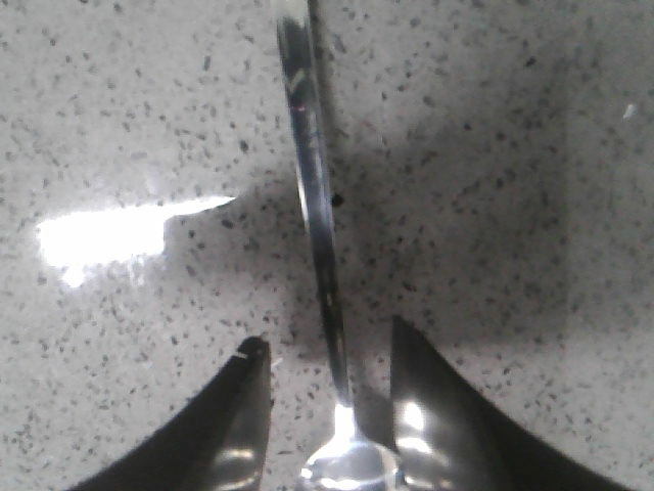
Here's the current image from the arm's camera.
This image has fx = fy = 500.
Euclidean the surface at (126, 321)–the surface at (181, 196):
4.0 centimeters
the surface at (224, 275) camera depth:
13.6 centimeters
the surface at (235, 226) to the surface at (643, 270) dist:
10.9 centimeters
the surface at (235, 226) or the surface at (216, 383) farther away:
the surface at (235, 226)
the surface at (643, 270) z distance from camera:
13.5 centimeters
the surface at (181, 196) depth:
13.0 centimeters
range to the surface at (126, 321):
14.1 centimeters
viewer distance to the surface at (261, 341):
11.1 centimeters
